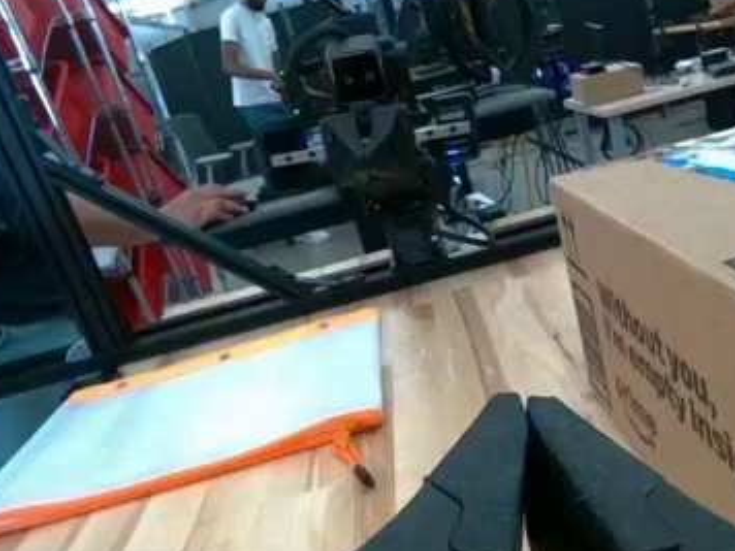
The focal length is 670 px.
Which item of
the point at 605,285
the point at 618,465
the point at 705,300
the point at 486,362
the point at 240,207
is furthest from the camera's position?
the point at 240,207

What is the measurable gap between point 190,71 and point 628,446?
14.547ft

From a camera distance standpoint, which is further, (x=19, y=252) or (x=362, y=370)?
(x=19, y=252)

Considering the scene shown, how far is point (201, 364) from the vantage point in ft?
2.241

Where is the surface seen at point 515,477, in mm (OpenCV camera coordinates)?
(17, 23, 73)

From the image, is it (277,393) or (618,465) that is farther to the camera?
(277,393)

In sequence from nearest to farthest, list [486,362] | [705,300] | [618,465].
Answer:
1. [618,465]
2. [705,300]
3. [486,362]

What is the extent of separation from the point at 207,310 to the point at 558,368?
1.602ft

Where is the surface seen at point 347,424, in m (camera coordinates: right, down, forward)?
(-0.013, 0.107, 0.484)

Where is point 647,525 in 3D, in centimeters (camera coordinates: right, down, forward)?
(2.7, 2.4, 6.0)

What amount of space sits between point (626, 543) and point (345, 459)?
398mm

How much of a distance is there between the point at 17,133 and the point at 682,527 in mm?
781

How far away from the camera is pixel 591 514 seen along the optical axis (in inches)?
2.55

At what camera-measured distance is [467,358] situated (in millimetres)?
530

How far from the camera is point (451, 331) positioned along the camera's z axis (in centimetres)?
58.8

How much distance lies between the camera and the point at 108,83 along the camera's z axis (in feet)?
9.643

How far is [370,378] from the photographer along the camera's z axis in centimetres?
53.6

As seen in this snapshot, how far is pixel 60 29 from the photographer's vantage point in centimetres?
272.9

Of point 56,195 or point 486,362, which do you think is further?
point 56,195

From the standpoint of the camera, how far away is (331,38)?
0.626 meters

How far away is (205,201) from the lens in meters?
1.309

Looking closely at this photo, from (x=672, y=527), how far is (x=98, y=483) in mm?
521

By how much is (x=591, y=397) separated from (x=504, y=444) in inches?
14.60
